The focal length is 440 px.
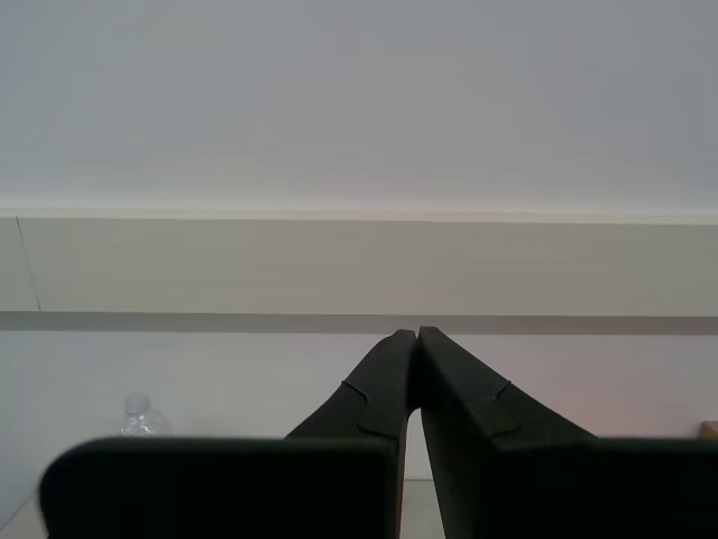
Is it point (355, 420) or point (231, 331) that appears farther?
point (231, 331)

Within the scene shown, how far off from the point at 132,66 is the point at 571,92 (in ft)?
1.353

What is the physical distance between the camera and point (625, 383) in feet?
1.738

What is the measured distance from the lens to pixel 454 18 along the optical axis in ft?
1.294

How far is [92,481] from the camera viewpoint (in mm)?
34

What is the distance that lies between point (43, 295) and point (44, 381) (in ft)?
0.423

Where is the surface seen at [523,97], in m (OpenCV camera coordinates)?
(0.148, -0.168, 0.417)

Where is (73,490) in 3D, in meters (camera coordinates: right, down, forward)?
(-0.023, 0.017, 0.035)

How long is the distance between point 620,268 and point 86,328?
58.6cm

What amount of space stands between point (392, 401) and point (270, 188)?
0.402 m

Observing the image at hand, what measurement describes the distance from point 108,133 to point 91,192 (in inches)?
2.49

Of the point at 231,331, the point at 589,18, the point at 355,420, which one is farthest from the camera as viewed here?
the point at 231,331

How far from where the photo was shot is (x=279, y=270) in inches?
17.74

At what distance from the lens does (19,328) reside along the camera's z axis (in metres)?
0.494

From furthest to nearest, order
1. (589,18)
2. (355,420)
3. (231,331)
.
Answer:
(231,331) > (589,18) > (355,420)

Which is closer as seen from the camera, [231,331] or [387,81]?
[387,81]

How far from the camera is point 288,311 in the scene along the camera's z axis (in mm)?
469

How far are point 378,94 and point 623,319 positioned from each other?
1.210 ft

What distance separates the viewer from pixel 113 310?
465mm

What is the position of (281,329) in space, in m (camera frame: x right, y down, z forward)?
(-0.098, 0.063, 0.497)

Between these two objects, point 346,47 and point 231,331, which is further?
point 231,331

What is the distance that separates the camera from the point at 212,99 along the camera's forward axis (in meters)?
0.413

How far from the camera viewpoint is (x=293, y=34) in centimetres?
39.7
